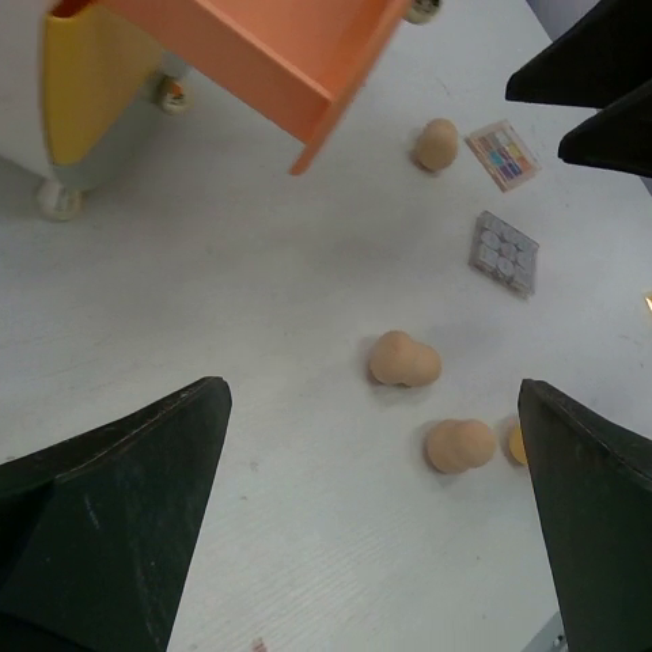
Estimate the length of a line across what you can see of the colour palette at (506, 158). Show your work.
Physical span ~ 7.3 cm
Edges: (483, 127), (523, 181)
Apparent span = sqrt((523 - 483)**2 + (181 - 127)**2) = 67 px
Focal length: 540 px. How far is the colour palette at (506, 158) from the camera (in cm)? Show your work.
Depth = focal length * physical span / apparent span = 540 * 7.3 / 67 = 58.8 cm
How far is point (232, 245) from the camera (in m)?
0.38
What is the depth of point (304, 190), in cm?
43.0
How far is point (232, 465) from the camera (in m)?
0.32
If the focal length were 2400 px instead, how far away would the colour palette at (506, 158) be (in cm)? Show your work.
Depth = focal length * physical span / apparent span = 2400 * 7.3 / 67 = 261.5 cm
